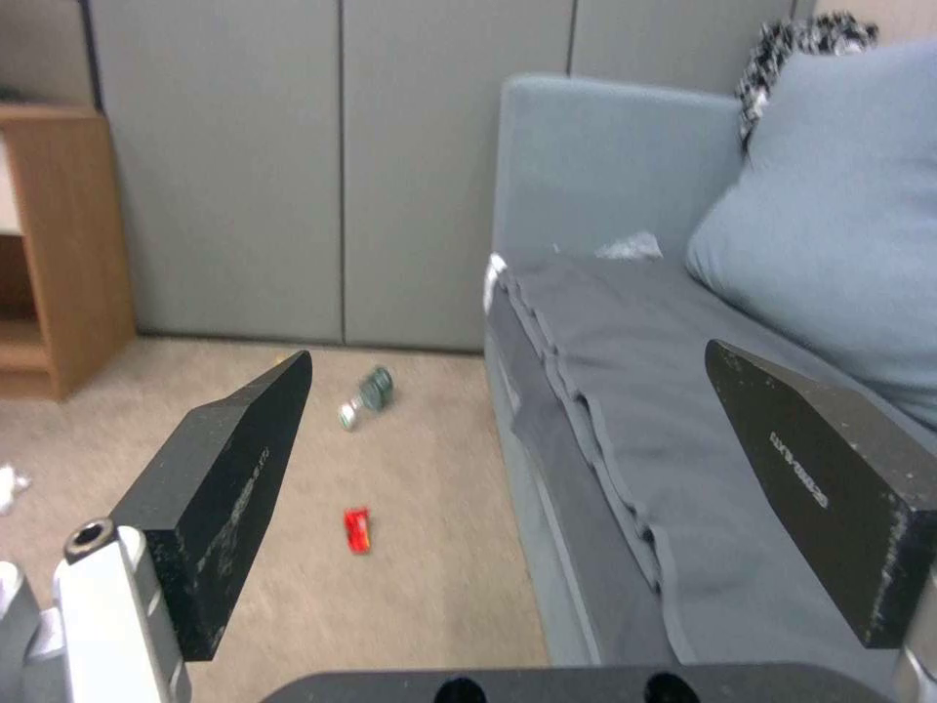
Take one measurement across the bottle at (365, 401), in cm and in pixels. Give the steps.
Physical size ≈ 15.1 cm
Opposite edges: (343, 424), (390, 376)
Apparent size = √((390 - 343)² + (424 - 376)²) = 67 px
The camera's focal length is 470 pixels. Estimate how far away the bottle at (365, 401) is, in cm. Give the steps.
Depth = focal length × physical size / apparent size = 470 × 15.1 / 67 = 105.9 cm
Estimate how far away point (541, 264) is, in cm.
86.0
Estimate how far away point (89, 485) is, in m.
0.833
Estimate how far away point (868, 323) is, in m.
0.539
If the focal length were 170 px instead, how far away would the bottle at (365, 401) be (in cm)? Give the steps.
Depth = focal length × physical size / apparent size = 170 × 15.1 / 67 = 38.3 cm
